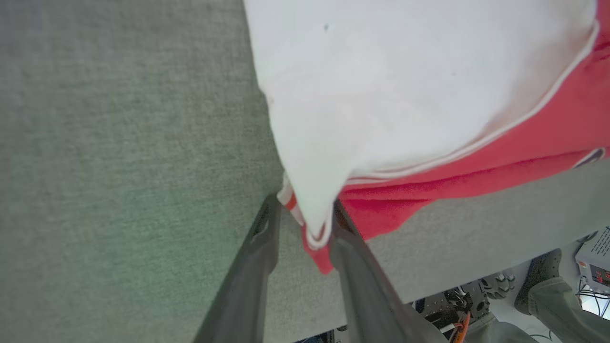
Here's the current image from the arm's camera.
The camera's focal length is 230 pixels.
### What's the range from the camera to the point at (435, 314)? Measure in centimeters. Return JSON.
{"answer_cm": 41.2}

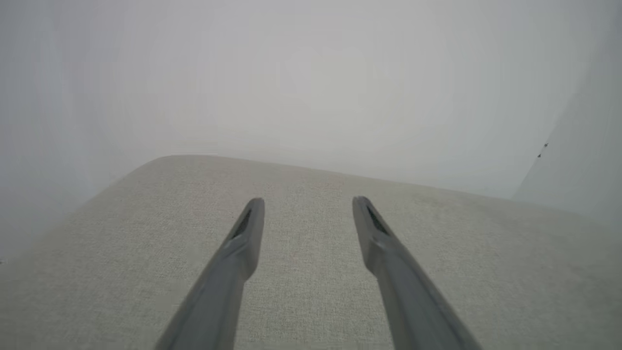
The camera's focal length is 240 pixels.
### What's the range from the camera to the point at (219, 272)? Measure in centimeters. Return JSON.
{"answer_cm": 7.2}

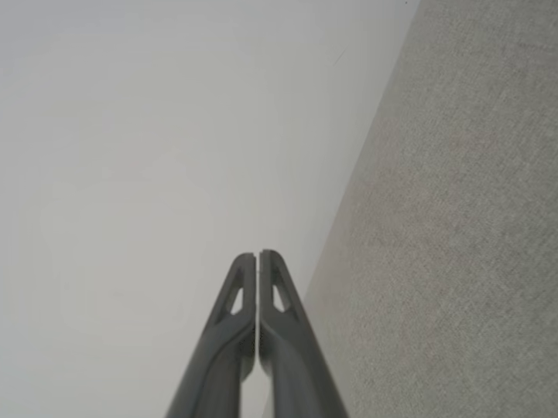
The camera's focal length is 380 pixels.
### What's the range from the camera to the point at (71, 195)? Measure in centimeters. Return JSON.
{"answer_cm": 60.3}

